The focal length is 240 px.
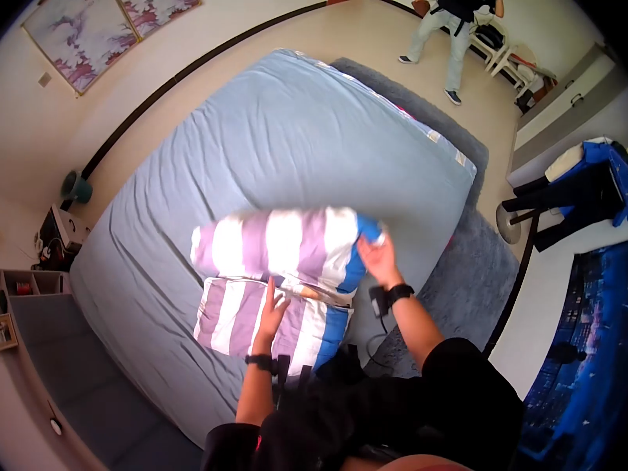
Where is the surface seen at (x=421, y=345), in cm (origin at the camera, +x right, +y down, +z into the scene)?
(22.0, 21.7, 41.8)

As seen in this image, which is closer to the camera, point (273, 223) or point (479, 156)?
point (273, 223)

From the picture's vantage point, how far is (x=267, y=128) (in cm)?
108.7

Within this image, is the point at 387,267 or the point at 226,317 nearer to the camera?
the point at 387,267

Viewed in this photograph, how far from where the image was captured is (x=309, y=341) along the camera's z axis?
748mm

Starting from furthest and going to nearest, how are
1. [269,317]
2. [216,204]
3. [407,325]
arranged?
1. [216,204]
2. [269,317]
3. [407,325]

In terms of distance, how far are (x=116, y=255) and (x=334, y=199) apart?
1.062 m

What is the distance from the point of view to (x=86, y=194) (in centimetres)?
133.9

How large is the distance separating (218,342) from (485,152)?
2.427 m

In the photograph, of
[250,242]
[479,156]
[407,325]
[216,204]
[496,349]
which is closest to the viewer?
[407,325]

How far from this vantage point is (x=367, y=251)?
62.6 centimetres

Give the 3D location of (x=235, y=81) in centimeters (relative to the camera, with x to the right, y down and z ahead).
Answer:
(-44.3, -91.1, 115.2)

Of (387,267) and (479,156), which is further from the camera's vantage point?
(479,156)

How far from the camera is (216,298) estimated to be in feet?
2.577

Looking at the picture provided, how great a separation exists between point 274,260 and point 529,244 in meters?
2.126

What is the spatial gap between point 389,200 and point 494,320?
1.352m

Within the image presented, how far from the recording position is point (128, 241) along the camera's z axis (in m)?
0.889

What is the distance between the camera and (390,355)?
4.290 ft

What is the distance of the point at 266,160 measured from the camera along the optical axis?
40.73 inches

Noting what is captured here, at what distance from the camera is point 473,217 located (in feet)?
4.874

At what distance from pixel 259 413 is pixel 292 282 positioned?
522 mm

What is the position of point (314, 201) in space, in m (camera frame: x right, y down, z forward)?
(0.002, -0.140, 1.007)

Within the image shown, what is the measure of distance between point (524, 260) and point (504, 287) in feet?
1.112
